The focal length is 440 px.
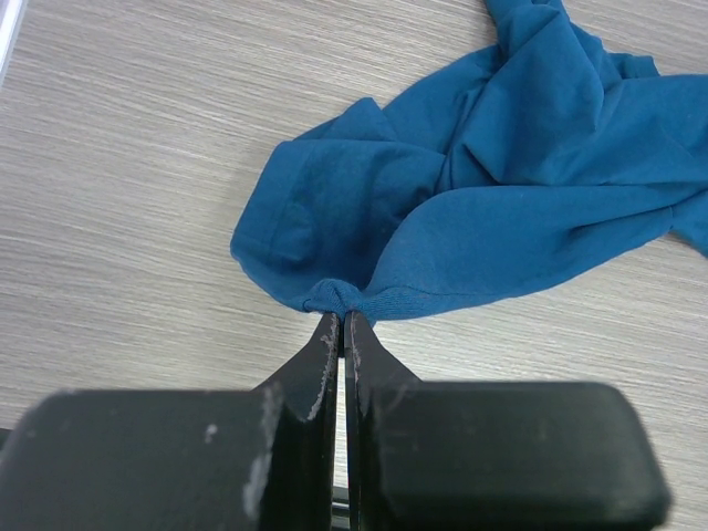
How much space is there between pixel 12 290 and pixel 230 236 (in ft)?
0.542

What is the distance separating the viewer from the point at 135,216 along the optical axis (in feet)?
1.103

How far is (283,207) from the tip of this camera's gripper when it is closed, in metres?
0.201

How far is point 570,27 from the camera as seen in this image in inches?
13.20

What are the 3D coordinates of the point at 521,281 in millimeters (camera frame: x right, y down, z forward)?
(134, 11, 349)

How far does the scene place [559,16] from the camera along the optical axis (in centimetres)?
33.7

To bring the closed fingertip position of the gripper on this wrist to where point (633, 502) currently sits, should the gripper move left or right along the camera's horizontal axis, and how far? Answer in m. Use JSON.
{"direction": "right", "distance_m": 0.022}

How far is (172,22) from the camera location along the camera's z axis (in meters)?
0.351

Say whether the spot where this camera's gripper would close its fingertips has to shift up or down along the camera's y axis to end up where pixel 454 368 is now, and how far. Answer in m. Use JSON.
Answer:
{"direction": "down", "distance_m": 0.065}

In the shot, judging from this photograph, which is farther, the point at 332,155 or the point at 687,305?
the point at 687,305

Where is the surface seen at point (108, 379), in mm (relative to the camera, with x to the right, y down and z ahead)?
(-186, 85, 325)

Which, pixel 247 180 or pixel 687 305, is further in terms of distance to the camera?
pixel 687 305

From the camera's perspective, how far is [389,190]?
1.136 feet

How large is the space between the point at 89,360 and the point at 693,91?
0.527 meters

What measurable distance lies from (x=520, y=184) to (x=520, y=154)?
2.4 cm

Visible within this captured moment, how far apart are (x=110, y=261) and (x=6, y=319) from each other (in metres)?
0.084

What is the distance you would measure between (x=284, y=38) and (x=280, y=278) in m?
0.202

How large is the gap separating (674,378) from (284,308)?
0.346 meters

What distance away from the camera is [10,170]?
32.8 cm

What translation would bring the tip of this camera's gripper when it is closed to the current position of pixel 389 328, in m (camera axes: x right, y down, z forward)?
(0.032, 0.031, 0.204)

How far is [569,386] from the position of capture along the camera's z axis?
35mm

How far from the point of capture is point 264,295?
344mm

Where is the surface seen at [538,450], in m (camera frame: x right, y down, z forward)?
(0.013, 0.013, 0.031)

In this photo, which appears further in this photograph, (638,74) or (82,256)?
(638,74)

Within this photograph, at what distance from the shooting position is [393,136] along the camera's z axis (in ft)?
1.160
